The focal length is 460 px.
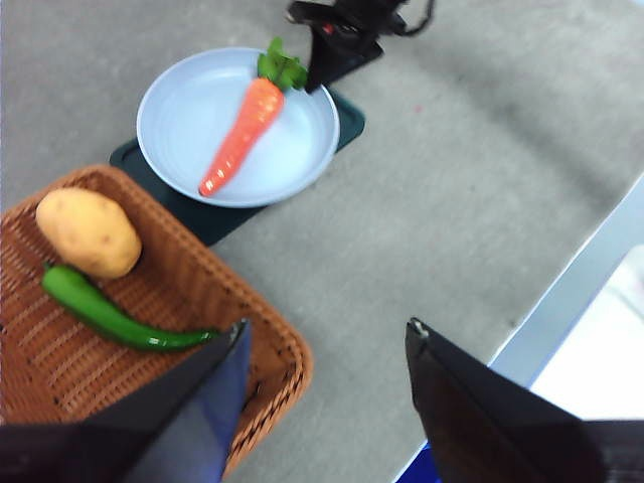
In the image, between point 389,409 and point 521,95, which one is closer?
point 389,409

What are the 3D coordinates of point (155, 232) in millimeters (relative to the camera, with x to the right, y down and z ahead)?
(-156, -8, 410)

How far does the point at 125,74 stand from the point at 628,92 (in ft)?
2.21

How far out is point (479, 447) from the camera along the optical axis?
8.6cm

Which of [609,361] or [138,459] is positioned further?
[609,361]

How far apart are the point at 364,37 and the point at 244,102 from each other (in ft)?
0.52

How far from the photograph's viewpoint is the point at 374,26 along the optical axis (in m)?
0.47

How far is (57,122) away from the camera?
1.762ft

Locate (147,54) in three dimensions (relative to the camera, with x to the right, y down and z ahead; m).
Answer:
(-0.241, -0.248, 0.607)

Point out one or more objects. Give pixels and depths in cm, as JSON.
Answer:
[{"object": "green pepper", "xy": [112, 312], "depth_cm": 38.1}]

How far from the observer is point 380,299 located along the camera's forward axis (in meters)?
0.45

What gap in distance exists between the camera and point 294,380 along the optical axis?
0.35 meters

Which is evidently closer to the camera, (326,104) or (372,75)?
(326,104)

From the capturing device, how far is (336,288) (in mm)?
453

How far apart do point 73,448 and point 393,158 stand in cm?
51.6

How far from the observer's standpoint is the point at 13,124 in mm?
531

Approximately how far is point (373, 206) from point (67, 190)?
0.30m

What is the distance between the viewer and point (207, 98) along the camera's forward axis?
559mm
